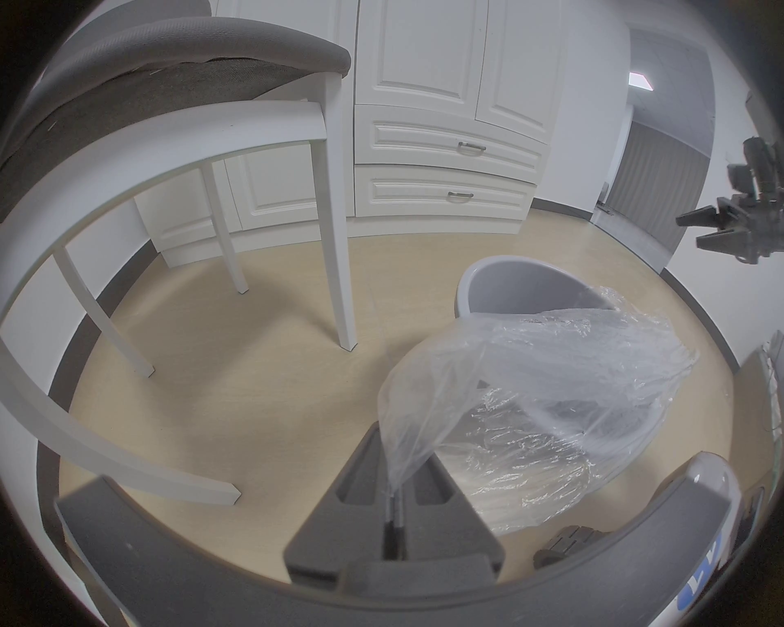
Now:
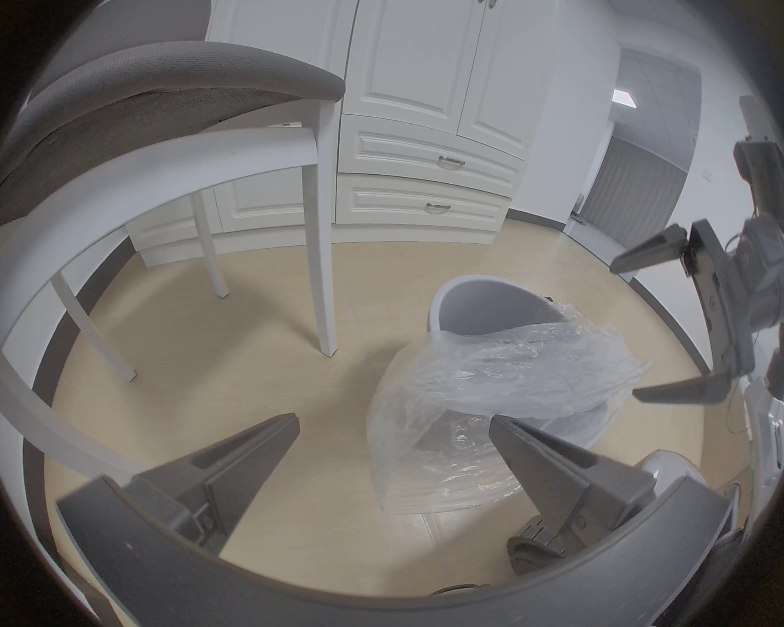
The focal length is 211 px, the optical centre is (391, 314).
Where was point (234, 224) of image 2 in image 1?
[253, 222]
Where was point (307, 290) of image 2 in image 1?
[327, 284]
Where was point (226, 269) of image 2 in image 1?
[246, 266]
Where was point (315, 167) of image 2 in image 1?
[324, 142]
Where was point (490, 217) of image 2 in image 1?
[515, 205]
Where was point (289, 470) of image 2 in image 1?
[304, 470]
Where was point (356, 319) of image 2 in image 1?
[378, 312]
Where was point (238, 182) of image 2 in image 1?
[255, 179]
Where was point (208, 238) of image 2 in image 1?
[225, 236]
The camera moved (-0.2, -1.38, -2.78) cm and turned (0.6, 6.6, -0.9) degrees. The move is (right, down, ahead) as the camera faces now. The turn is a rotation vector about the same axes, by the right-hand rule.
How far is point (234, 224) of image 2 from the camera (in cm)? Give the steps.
In image 1: (253, 222)
Lens distortion: too large to triangulate
Estimated depth ≈ 57.8 cm
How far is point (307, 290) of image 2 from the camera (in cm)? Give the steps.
In image 1: (327, 284)
Lens distortion: small
Without the rotation = (327, 284) rotated by (-0.6, -6.6, 0.9) degrees = (300, 284)
Parallax in x = 300 − 307 = -7 px, too small to triangulate
Estimated depth ≈ 56.3 cm
